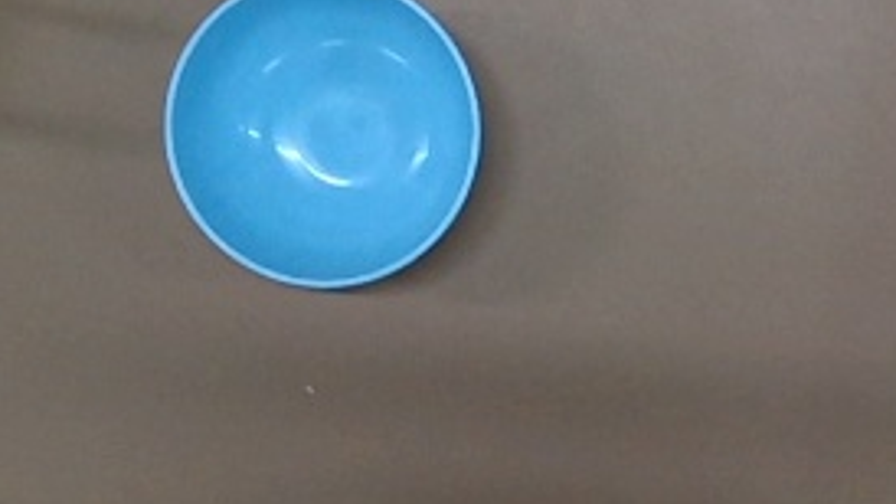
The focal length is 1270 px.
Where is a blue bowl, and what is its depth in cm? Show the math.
Location: (322, 103)
Opposite edges: (168, 129), (479, 129)
Apparent size = 479 − 168 = 311 px
Real size ≈ 13.3 cm
Depth = focal length × real size / apparent size = 1270 × 13.3 / 311 = 54.3 cm
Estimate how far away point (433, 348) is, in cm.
59.7
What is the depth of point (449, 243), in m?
0.594
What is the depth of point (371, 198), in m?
0.576
